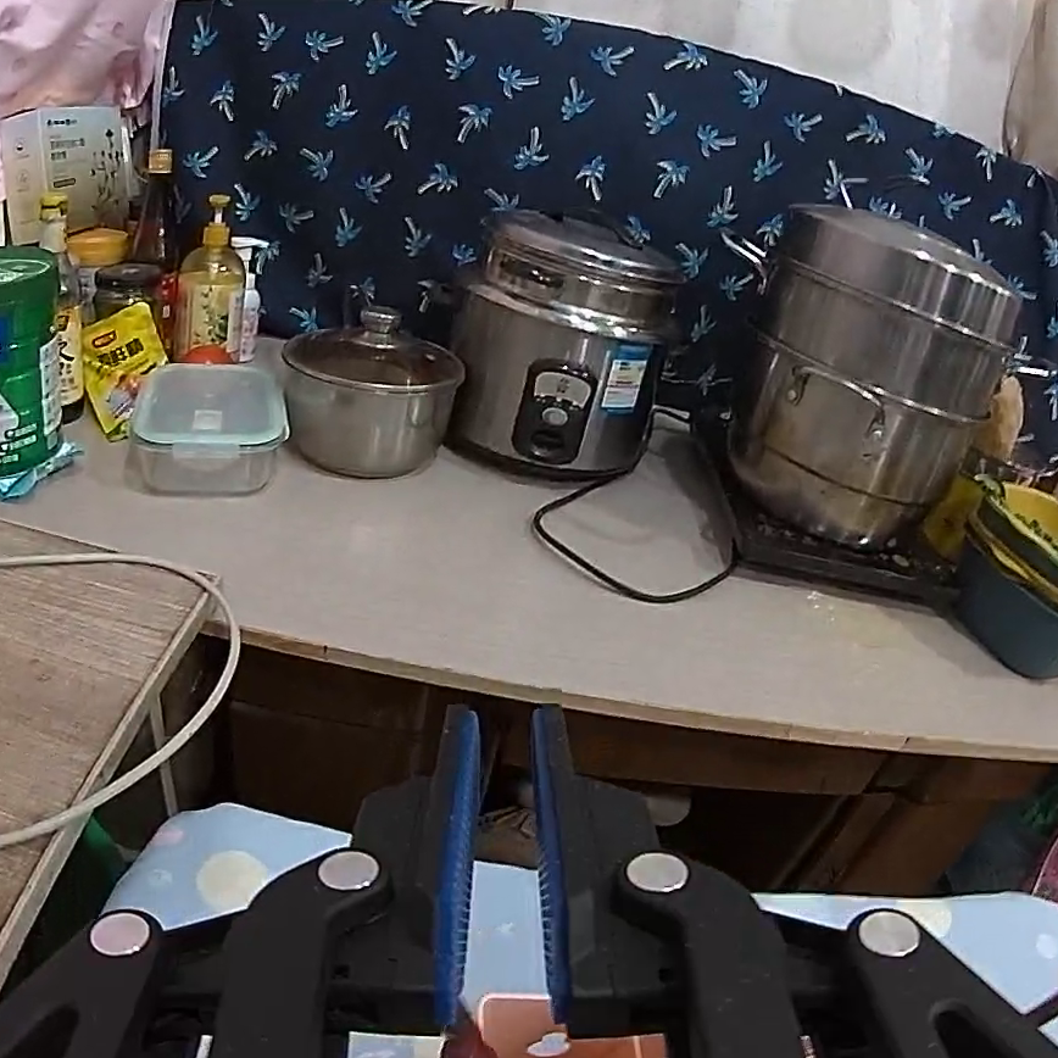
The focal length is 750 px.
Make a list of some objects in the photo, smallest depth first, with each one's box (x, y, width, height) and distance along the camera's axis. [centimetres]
1. stainless steel steamer pot: [728, 206, 314, 340], 61.9 cm
2. clear food container: [129, 363, 159, 132], 61.9 cm
3. steel pot with lid: [282, 306, 184, 172], 69.7 cm
4. silver rice cooker: [449, 211, 234, 267], 71.6 cm
5. yellow seasoning packet: [83, 302, 84, 138], 73.3 cm
6. yellow pump bottle: [173, 195, 72, 168], 79.8 cm

